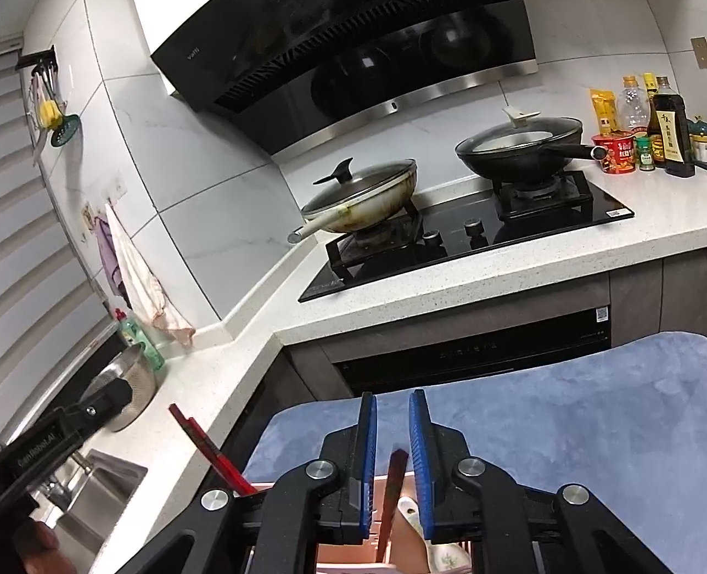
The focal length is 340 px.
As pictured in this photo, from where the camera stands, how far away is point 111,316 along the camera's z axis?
3.022ft

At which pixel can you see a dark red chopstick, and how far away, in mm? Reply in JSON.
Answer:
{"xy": [391, 494], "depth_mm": 178}

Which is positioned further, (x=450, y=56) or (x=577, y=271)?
(x=450, y=56)

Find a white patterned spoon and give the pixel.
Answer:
(433, 552)

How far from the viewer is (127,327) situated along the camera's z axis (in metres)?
0.850

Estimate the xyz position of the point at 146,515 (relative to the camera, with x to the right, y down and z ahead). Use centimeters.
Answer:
(-33.0, 33.0, 35.9)

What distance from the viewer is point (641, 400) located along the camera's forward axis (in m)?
0.257

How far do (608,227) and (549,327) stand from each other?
227mm

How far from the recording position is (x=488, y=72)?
30.26 inches

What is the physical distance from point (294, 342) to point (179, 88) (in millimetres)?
756

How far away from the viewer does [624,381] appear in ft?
0.951

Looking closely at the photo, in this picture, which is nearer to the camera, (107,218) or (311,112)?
(107,218)

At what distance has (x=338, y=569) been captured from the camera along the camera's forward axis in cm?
15.6

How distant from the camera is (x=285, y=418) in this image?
530 millimetres

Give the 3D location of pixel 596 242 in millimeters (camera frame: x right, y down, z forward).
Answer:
(409, -86, 469)

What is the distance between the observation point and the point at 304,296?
31.54 inches

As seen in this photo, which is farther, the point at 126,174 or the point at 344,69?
the point at 344,69

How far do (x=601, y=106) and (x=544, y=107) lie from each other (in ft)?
0.616

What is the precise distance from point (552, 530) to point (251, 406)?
0.629m
